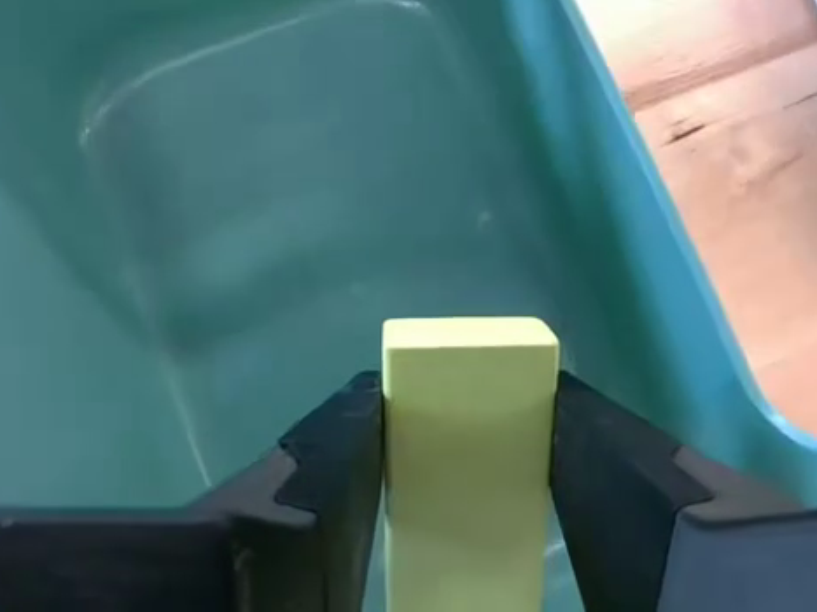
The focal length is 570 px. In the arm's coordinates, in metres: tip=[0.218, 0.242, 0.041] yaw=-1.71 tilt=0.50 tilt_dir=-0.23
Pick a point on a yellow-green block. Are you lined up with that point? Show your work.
Yellow-green block: pixel (469, 420)
Spot straight below the gripper: (467, 401)
Error right in the image ≈ -0.002 m
Error up in the image ≈ -0.003 m
Image right, in the arm's axes = (cos(yaw), sin(yaw)) = (cos(-1.71), sin(-1.71)) = (-0.139, -0.990)
Image up, in the arm's axes = (-sin(yaw), cos(yaw)) = (0.990, -0.139)
Move = error right · image right + error up · image up = -0.002 · (-0.139, -0.990) + (-0.003) · (0.990, -0.139) = (-0.003, 0.002) m
Target = tip + move = (0.218, 0.242) + (-0.003, 0.002) = (0.215, 0.244) m
Distance to move = √((-0.003)² + 0.002²) = 0.004 m
Lined up (within 0.02 m)? 0.004 < 0.02, so yes
